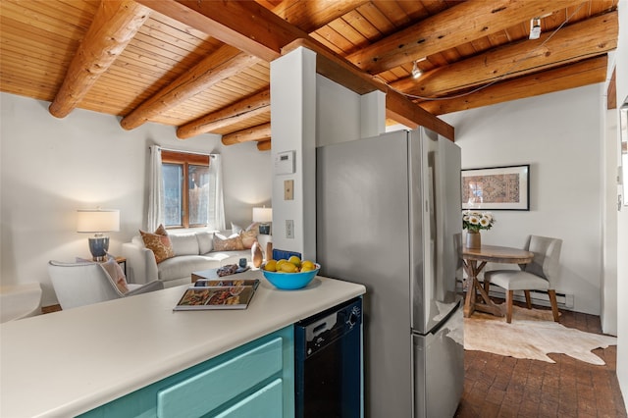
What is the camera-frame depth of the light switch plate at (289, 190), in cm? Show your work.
Edges: (288, 179), (288, 200)
True span across the line of sight ~ 12.5 cm
Apparent span = 200 - 179 = 21 px
Focal length ~ 310 px
Depth = focal length * true span / apparent span = 310 * 12.5 / 21 = 184.5 cm
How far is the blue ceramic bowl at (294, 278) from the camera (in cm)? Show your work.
Edges: (263, 276), (319, 270)
True span across the line of sight ~ 25.8 cm
Apparent span = sqrt((319 - 263)**2 + (276 - 270)**2) = 56 px
Depth = focal length * true span / apparent span = 310 * 25.8 / 56 = 142.8 cm
